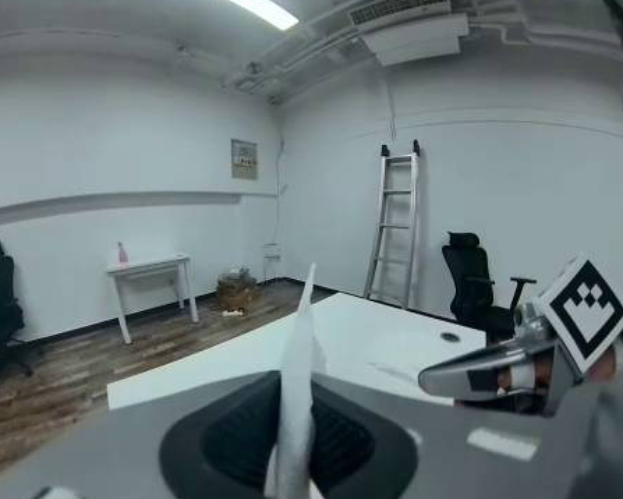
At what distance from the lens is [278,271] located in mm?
3221

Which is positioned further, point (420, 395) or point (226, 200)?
point (226, 200)

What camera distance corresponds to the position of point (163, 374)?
33.9 cm

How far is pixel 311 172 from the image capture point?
2722mm

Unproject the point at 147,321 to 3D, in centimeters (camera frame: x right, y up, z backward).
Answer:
(-172.8, -73.8, -172.6)

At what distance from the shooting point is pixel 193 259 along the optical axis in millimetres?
2240

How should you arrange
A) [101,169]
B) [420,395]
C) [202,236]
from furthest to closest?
1. [202,236]
2. [101,169]
3. [420,395]

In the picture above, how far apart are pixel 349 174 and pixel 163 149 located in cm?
206.0

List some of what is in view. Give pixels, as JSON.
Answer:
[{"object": "tissue", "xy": [298, 336]}]

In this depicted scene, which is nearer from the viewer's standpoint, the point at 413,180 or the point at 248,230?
the point at 413,180

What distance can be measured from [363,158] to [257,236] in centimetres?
170.5

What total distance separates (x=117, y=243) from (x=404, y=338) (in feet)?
7.659

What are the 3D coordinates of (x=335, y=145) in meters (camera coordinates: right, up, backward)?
(0.306, 1.269, -2.477)

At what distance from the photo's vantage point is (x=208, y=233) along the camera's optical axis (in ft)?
7.772

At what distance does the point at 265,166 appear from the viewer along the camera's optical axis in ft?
9.375

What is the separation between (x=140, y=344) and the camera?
1343 millimetres

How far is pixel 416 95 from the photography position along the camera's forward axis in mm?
1867

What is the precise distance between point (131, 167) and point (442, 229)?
10.077ft
